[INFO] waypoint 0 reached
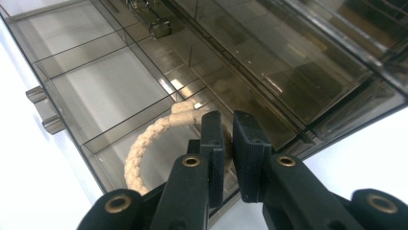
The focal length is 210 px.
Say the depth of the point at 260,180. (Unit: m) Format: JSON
{"estimate_m": 0.08}

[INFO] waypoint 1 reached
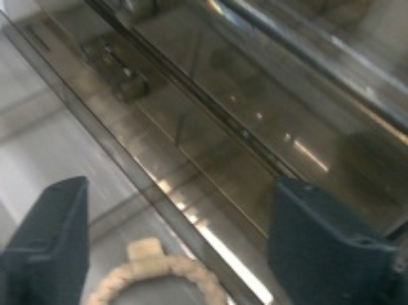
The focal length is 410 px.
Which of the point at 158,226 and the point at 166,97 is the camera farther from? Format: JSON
{"estimate": "point at 158,226"}

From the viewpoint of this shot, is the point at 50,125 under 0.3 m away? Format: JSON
{"estimate": true}

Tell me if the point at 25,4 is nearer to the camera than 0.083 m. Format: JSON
{"estimate": false}

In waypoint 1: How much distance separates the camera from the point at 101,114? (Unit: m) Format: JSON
{"estimate_m": 0.20}

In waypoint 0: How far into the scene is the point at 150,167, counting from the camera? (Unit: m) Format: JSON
{"estimate_m": 0.13}

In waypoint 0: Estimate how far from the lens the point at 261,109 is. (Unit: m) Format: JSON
{"estimate_m": 0.08}

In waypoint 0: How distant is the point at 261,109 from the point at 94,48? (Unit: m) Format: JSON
{"estimate_m": 0.15}

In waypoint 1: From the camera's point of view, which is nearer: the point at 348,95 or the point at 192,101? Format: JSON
{"estimate": "point at 348,95"}

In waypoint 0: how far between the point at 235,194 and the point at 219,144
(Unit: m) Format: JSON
{"estimate_m": 0.07}

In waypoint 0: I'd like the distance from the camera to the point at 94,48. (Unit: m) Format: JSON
{"estimate_m": 0.17}

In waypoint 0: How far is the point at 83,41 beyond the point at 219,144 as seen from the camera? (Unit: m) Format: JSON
{"estimate_m": 0.10}

